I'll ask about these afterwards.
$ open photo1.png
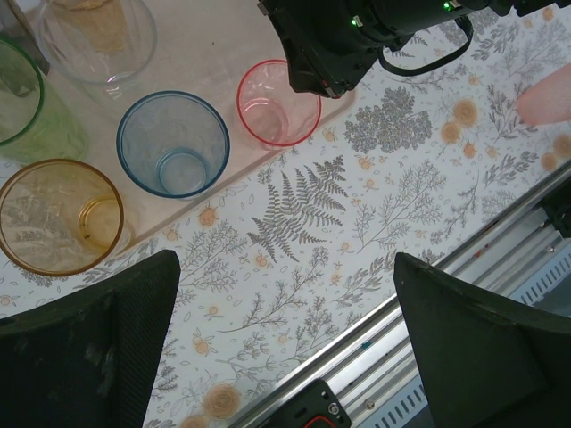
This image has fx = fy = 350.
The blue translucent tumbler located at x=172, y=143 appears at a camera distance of 38 centimeters.
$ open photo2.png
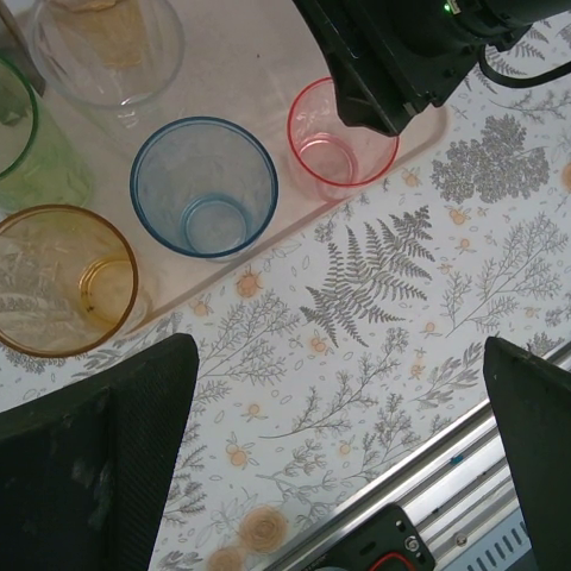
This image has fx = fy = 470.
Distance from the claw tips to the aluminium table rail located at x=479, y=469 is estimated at 36 centimeters.
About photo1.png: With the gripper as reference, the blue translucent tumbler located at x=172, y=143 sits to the left.
